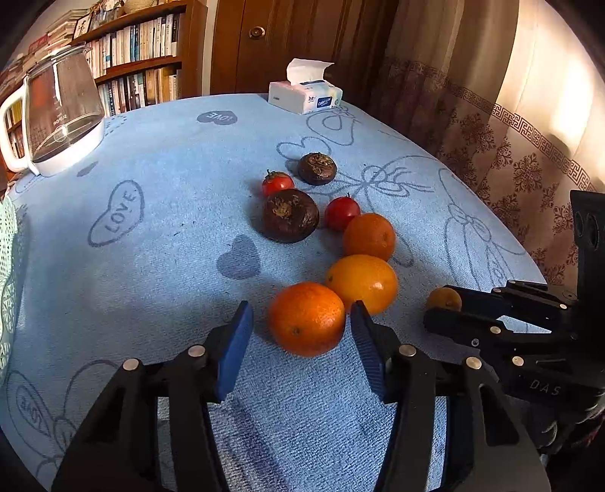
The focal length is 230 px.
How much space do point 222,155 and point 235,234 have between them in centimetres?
11.9

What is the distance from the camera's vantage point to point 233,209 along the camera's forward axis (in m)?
0.185

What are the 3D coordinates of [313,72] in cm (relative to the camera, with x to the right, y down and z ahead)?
(2.7, -34.9, 36.9)

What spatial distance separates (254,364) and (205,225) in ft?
0.357

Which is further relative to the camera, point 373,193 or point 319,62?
point 319,62

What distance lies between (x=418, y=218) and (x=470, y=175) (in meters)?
0.679

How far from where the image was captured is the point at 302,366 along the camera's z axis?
115mm

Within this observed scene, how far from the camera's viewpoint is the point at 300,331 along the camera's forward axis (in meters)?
0.101

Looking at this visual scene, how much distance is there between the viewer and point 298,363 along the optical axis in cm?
11.6

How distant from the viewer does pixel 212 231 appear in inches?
6.53

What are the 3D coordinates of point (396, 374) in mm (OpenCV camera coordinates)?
(34, 44, 68)

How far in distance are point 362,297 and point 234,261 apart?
86 mm

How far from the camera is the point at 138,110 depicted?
314mm

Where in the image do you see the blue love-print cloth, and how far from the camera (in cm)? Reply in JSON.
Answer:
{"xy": [151, 246], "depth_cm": 14.6}

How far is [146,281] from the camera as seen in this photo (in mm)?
128

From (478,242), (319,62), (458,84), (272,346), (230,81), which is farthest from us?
(230,81)

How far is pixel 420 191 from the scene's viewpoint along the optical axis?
26.5cm

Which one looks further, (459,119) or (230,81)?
(230,81)
